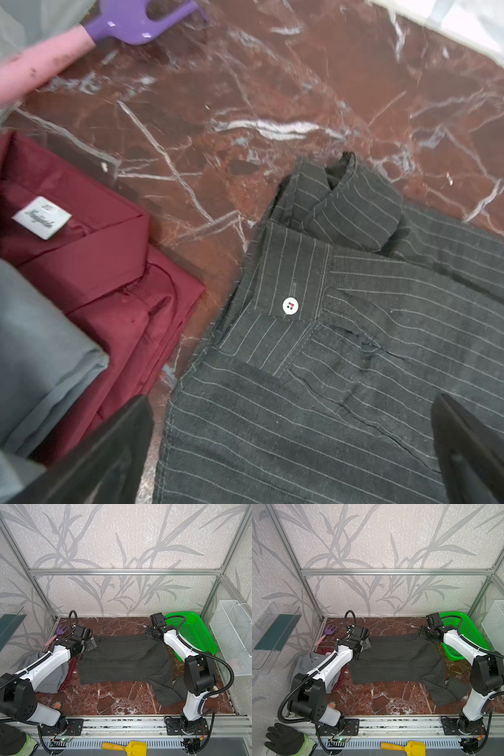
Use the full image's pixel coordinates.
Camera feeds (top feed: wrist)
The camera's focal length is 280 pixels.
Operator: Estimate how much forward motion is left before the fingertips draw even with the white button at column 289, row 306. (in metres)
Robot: 0.111 metres
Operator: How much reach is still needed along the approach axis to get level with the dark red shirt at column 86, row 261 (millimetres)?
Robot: 125 millimetres
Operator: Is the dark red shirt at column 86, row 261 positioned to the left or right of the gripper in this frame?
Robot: Left
